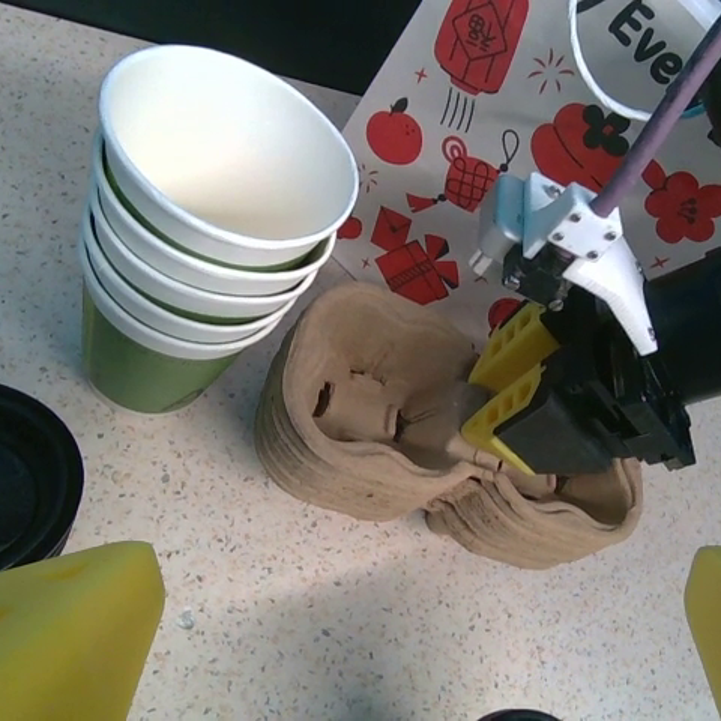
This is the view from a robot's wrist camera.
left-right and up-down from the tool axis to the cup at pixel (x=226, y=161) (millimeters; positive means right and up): (-80, 38)
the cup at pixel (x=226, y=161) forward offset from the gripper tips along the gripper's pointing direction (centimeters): 17.4
